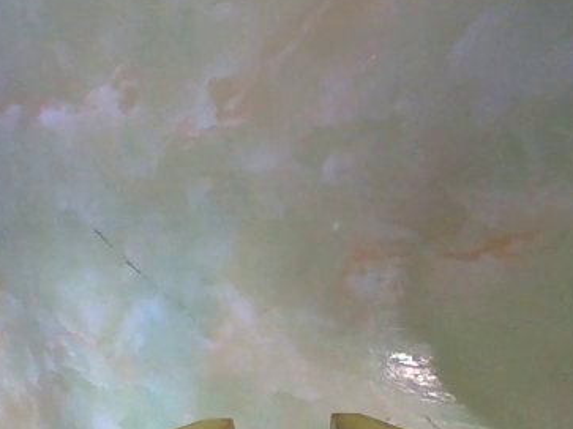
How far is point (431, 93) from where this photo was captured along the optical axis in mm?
88

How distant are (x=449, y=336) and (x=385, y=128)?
0.034 m

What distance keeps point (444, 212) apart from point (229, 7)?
5.1cm

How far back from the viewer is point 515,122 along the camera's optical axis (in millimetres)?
82

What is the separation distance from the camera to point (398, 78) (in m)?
0.090

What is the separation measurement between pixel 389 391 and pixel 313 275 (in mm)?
24

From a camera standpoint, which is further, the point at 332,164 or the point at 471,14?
the point at 332,164

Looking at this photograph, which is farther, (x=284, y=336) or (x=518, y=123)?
(x=284, y=336)

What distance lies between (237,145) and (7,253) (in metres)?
0.111

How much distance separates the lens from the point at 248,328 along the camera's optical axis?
0.416 feet

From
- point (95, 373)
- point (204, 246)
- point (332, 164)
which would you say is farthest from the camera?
point (95, 373)

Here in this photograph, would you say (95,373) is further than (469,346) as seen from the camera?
Yes

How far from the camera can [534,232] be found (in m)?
0.084

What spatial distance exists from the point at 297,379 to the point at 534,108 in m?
0.069

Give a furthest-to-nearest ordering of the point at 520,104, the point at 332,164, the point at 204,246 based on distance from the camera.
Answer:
the point at 204,246, the point at 332,164, the point at 520,104

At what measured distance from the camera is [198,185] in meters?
0.124

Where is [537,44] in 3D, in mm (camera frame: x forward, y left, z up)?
(77, -31, 21)

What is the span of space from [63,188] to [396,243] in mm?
96

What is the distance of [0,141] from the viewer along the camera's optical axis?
0.563 ft

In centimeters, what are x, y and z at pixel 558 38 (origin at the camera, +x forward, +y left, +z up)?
(7.6, -3.3, 2.2)

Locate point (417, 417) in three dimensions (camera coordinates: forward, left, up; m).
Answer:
(0.106, -0.022, -0.035)

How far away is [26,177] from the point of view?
0.168m

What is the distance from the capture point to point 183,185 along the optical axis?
127 millimetres
